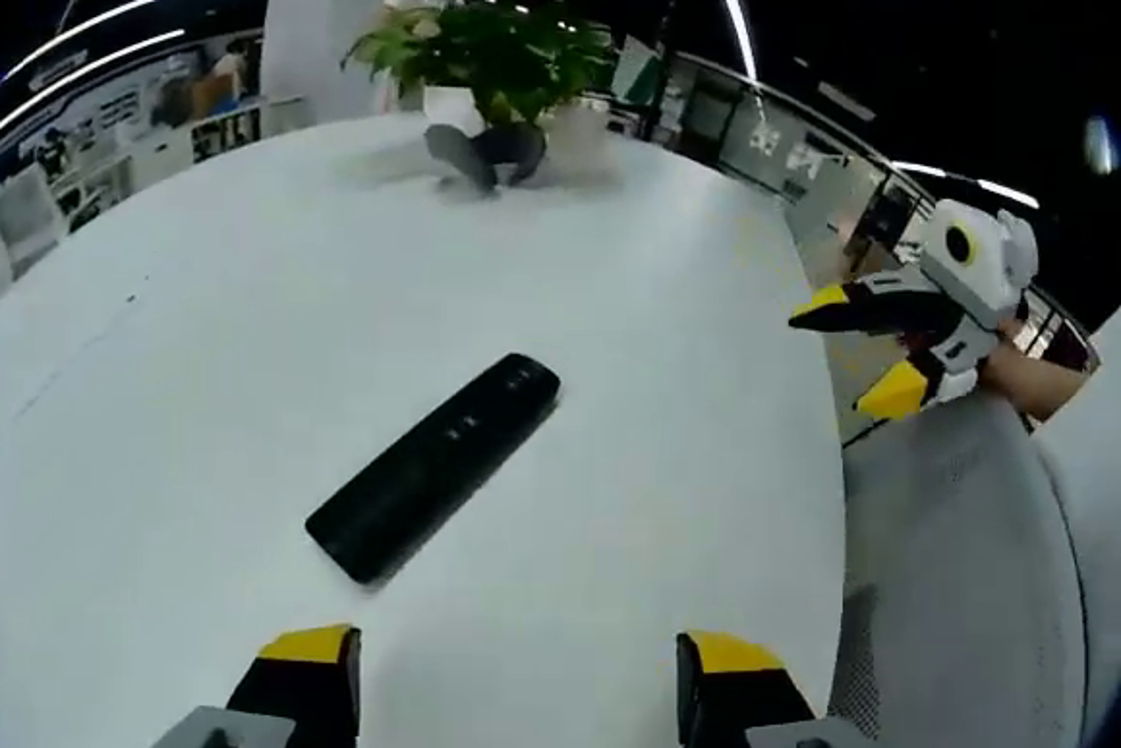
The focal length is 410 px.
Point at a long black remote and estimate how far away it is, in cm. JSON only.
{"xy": [418, 482], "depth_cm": 17.2}
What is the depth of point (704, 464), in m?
0.227
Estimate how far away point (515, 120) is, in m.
0.432
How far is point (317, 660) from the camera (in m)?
0.081
